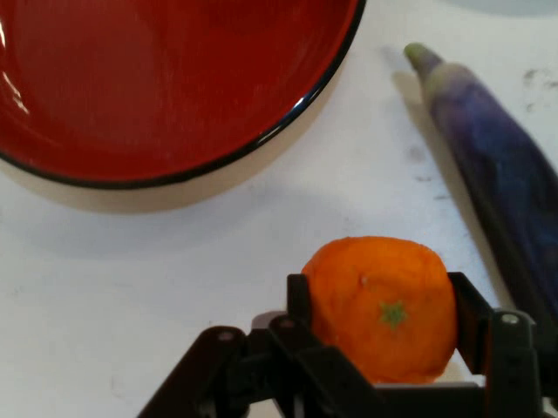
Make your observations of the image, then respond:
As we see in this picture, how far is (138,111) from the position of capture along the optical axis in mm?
295

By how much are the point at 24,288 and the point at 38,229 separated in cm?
3.3

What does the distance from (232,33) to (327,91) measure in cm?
6.4

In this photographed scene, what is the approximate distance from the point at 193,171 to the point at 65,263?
0.289 feet

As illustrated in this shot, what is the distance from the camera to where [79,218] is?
0.290m

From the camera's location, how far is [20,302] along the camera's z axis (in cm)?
28.4

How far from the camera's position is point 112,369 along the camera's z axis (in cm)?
26.9

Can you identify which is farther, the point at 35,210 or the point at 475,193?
the point at 35,210

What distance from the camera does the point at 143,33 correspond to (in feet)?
1.014

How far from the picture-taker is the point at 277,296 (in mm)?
266

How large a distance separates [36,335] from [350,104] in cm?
20.6

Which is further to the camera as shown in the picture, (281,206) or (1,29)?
(1,29)

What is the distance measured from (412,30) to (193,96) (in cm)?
12.5

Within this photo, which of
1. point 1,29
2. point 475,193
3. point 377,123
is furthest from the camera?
point 1,29

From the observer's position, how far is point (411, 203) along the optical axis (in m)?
0.268

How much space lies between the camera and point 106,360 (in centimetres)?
27.0

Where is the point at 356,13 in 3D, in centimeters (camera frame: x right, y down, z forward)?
(3.8, -9.6, 26.1)

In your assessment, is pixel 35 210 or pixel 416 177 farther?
pixel 35 210

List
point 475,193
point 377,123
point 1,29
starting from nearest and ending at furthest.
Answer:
point 475,193, point 377,123, point 1,29

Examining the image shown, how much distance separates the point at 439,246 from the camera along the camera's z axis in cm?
26.1

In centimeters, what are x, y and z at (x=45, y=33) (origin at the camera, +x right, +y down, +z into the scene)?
(-13.8, -10.3, 31.4)

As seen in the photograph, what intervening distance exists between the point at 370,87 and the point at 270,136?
6.6cm

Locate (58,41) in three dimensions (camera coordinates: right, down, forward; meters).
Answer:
(-0.129, -0.098, 0.312)
